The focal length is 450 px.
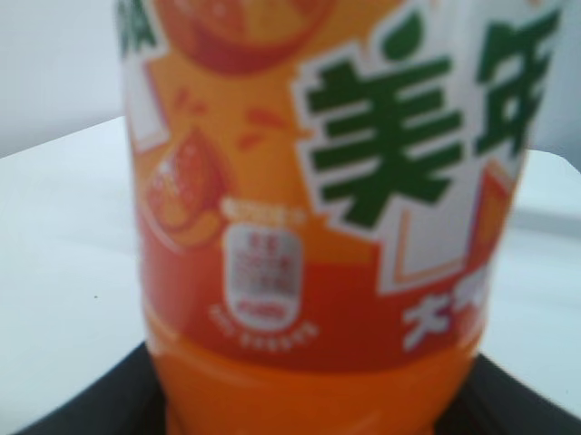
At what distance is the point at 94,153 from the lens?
0.41 meters

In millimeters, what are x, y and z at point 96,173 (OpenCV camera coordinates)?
(-160, -24, 371)

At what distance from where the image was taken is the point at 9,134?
0.51 metres

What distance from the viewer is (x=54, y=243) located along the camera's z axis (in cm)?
26.7

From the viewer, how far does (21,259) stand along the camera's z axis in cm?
24.9

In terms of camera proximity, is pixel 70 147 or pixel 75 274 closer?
pixel 75 274

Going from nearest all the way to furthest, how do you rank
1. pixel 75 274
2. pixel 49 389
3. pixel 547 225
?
pixel 49 389 < pixel 75 274 < pixel 547 225

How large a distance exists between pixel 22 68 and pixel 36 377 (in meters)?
0.46

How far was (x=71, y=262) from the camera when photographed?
0.25 m

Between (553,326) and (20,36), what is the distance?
57.6cm

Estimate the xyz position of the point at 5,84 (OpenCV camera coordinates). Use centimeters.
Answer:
(-31.7, -13.2, 50.2)

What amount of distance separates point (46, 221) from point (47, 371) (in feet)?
0.45

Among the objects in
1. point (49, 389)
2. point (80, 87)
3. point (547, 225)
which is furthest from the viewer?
point (80, 87)

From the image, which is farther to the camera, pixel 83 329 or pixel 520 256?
pixel 520 256

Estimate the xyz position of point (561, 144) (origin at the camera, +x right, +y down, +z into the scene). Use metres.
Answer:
(0.362, -0.078, 0.602)

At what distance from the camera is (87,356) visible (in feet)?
0.62

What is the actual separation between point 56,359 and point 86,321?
24 millimetres

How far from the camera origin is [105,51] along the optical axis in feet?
2.04

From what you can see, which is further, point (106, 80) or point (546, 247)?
point (106, 80)

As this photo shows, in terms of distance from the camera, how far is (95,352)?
0.19 meters

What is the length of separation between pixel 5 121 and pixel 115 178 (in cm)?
23.9

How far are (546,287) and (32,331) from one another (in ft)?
0.89

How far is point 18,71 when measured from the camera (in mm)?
513
